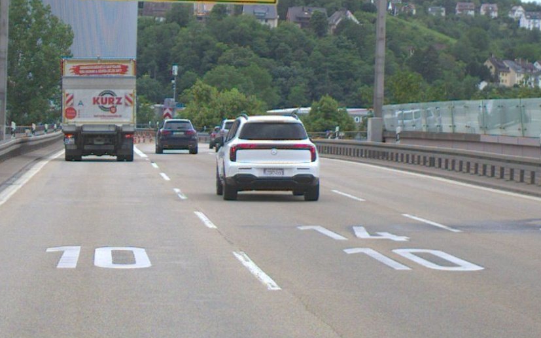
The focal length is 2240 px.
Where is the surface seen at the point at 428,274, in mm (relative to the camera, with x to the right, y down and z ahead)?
(1639, 1084, 23395)

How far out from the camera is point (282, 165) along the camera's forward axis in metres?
42.5

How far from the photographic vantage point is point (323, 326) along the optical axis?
56.4ft

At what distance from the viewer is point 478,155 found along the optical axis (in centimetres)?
6198

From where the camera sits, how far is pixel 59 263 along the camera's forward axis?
80.4ft

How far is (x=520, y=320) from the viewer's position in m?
18.0

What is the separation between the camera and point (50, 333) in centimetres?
1624

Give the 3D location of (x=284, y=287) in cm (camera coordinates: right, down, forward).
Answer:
(13, 110, 2099)

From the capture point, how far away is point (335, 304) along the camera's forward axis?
19.3 meters

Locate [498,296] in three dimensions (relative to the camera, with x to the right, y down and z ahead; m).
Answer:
(2.05, 1.14, 20.34)

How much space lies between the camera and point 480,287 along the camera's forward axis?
69.7 ft

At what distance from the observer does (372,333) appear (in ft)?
54.4
